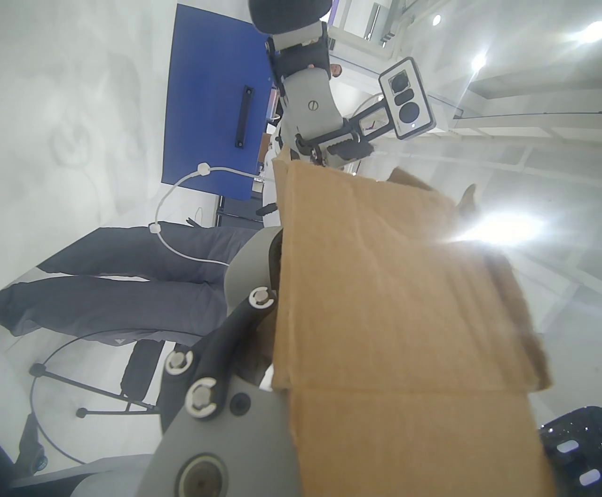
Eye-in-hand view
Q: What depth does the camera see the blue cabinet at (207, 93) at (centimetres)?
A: 51.5 cm
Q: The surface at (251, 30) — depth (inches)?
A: 19.0 in
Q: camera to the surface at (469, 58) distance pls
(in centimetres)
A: 420.2 cm
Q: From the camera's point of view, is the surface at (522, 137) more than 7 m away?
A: No
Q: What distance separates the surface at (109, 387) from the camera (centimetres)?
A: 139.0 cm
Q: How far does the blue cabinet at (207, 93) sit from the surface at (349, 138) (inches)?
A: 19.4 in
